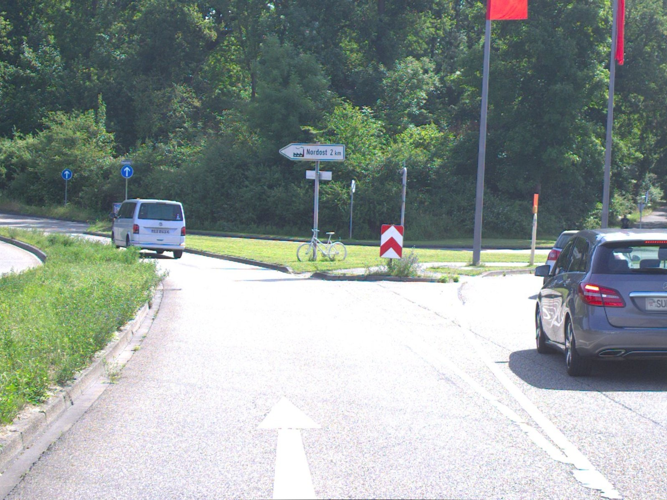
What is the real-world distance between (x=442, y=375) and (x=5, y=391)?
6.01 meters

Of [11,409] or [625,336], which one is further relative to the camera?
[625,336]

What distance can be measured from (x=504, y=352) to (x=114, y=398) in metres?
6.76

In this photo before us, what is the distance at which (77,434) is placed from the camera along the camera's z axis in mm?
10397

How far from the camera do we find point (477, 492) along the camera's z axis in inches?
328

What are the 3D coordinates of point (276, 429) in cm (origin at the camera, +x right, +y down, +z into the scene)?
(-43, 134, 1075)

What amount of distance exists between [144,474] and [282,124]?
234 ft

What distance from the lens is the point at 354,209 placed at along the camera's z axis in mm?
72961

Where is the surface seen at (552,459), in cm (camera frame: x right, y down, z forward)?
(147, 140, 954)

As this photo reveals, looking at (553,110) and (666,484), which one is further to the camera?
(553,110)

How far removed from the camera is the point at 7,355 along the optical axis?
11554 mm

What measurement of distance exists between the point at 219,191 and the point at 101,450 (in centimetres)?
6758

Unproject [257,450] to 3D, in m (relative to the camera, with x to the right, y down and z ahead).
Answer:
(-0.51, 1.35, 9.67)

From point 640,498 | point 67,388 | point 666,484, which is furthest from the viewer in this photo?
point 67,388

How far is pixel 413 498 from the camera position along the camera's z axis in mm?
8131

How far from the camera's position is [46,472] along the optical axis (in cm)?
877

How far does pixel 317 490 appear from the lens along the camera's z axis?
8.29 metres

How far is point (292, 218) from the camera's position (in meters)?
74.8

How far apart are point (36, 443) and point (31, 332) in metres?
4.01

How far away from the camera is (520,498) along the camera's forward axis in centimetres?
814

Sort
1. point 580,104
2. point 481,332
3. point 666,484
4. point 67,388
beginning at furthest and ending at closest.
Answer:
1. point 580,104
2. point 481,332
3. point 67,388
4. point 666,484

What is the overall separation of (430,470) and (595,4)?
6999cm

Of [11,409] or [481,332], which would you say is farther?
[481,332]
